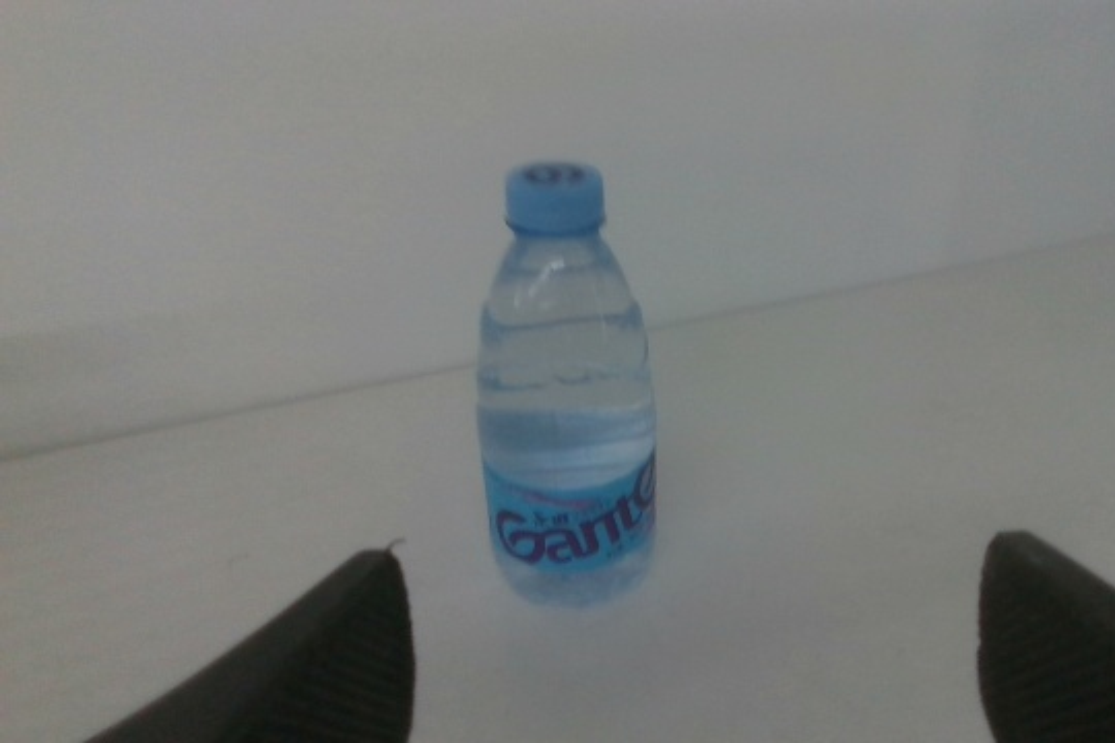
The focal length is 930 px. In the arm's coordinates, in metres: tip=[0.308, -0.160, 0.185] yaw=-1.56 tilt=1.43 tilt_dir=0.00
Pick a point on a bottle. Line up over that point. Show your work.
Bottle: at (566, 409)
Going straight down, the gripper lands: below the image
Offset right in the image ≈ -0.031 m
Offset up in the image ≈ 0.172 m
Image right, in the arm's axes = (cos(yaw), sin(yaw)) = (cos(-1.56), sin(-1.56)) = (0.011, -1.000)
Image up, in the arm's axes = (-sin(yaw), cos(yaw)) = (1.000, 0.011)
Move = offset right × image right + offset up × image up = -0.031 × (0.011, -1.000) + 0.172 × (1.000, 0.011) = (0.172, 0.033) m
Target = tip + move = (0.308, -0.160) + (0.172, 0.033) = (0.480, -0.127) m
Length of the move = √(0.172² + 0.033²) = 0.175 m
Lined up before the move (within 0.02 m)? 0.175 ≥ 0.02, so no
